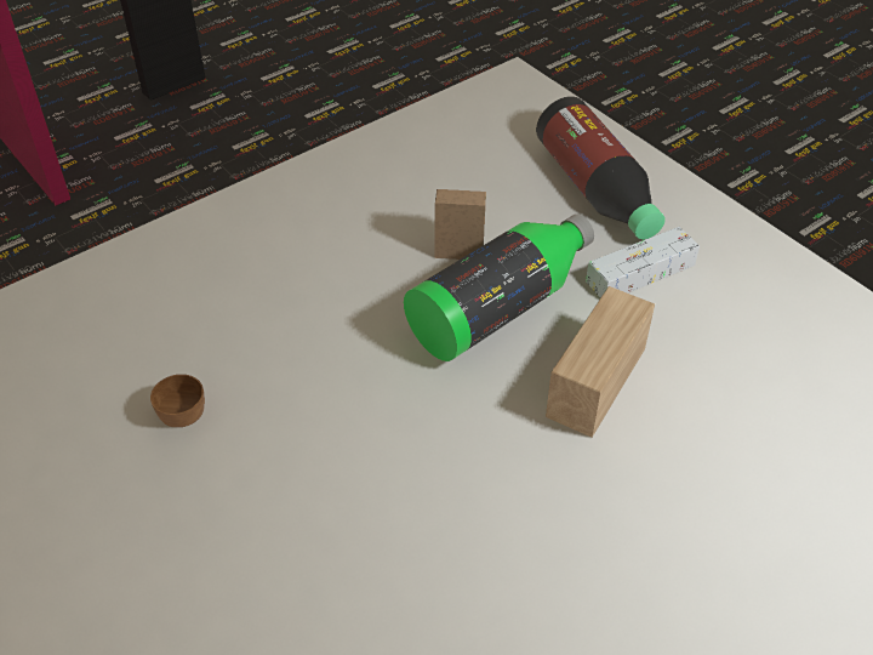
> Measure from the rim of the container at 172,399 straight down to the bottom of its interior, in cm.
1.7
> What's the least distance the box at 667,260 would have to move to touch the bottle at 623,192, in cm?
0.8
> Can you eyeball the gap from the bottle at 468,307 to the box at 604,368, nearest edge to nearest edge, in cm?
4.4
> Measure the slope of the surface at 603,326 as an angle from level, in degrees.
0
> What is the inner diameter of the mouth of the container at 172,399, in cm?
3.9
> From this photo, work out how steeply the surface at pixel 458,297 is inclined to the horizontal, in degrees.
24
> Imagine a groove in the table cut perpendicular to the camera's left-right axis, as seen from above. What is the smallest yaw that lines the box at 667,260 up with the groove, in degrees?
61
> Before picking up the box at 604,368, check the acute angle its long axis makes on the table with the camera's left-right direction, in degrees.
60
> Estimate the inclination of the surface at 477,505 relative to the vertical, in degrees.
90
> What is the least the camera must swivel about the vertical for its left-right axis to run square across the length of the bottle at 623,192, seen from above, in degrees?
23
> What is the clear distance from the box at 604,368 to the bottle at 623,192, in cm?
10.4
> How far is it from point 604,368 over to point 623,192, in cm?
22.2
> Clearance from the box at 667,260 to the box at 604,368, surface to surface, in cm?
3.5
